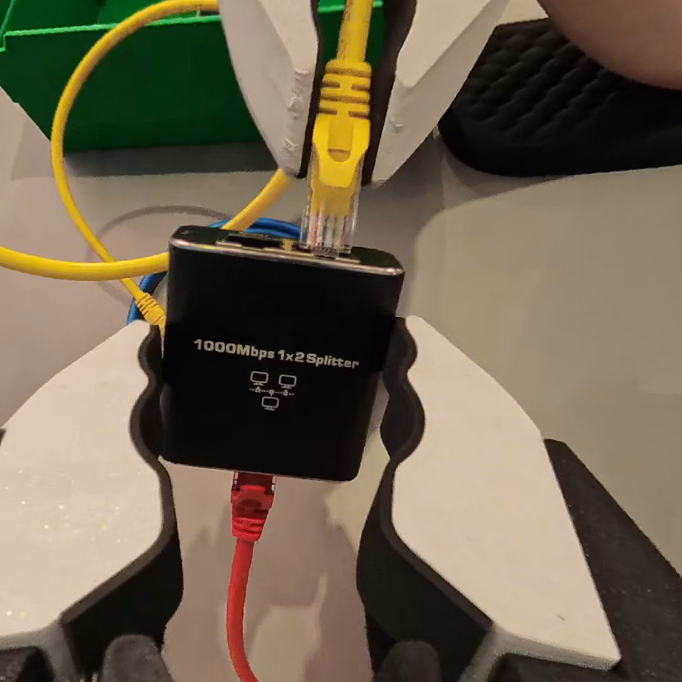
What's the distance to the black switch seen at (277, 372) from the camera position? Roughly 12.6 cm.
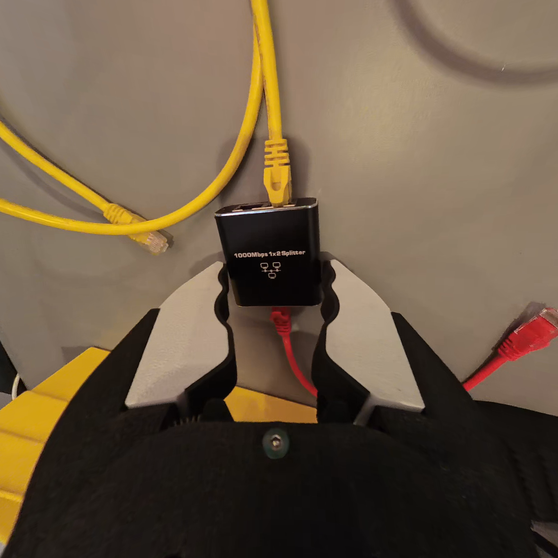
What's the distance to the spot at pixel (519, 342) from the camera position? Roughly 14.1 cm.
